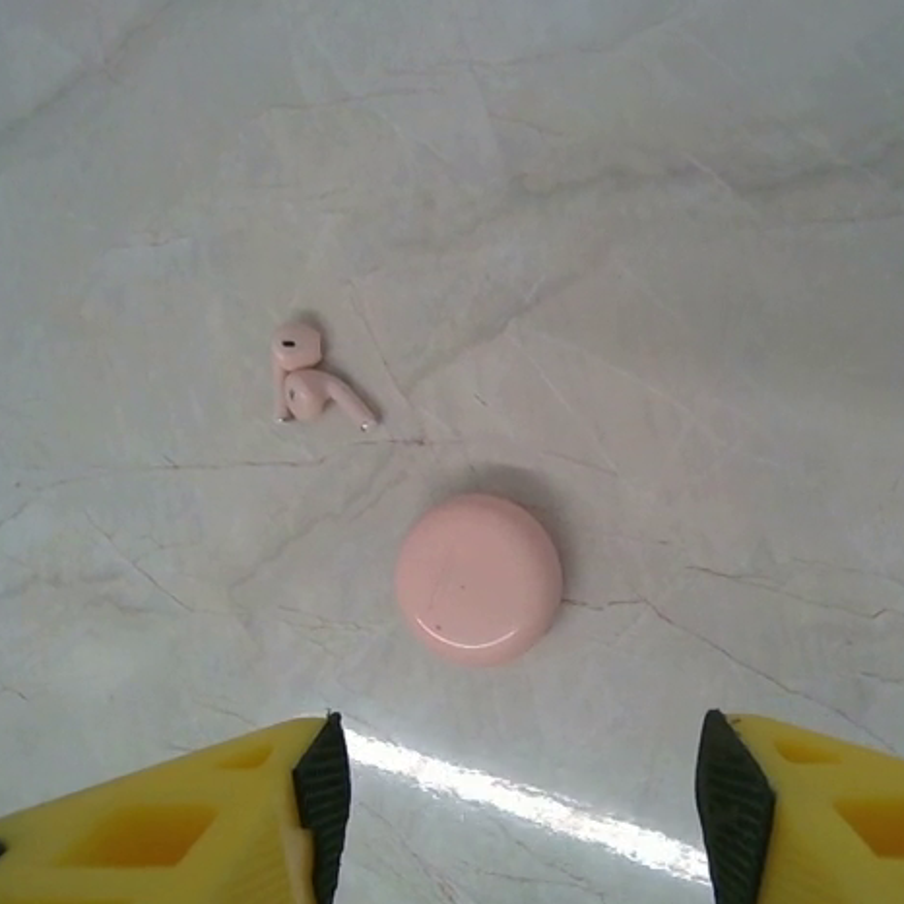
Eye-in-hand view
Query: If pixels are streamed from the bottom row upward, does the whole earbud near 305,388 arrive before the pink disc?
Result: no
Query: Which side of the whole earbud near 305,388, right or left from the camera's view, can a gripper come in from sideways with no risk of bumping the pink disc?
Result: left
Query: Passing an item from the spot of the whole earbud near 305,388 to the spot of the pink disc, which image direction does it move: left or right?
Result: right
